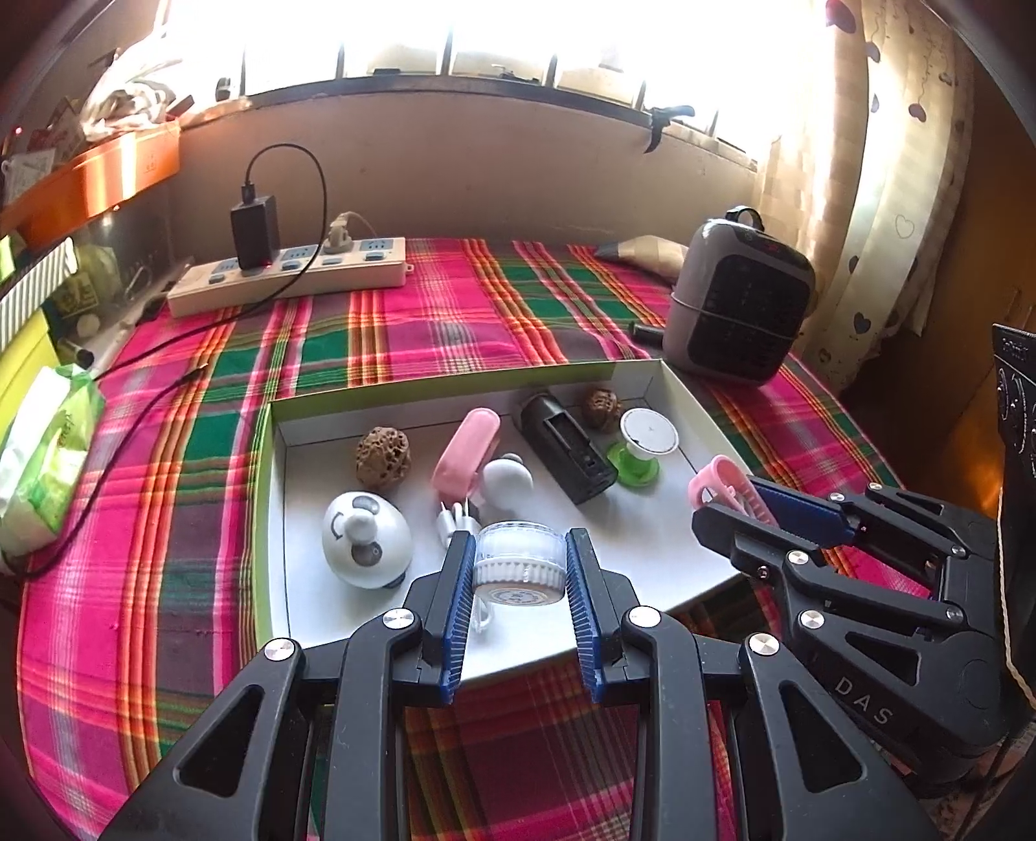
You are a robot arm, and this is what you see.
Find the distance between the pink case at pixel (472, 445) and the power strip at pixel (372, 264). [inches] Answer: Approx. 9.3 inches.
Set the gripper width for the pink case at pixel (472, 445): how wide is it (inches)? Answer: Approx. 0.8 inches.
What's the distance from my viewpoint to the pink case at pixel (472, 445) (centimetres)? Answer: Approx. 19.0 centimetres.
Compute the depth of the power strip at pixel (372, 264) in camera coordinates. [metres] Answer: Approx. 0.320 metres.
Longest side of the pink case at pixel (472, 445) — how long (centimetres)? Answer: Approx. 5.2 centimetres.
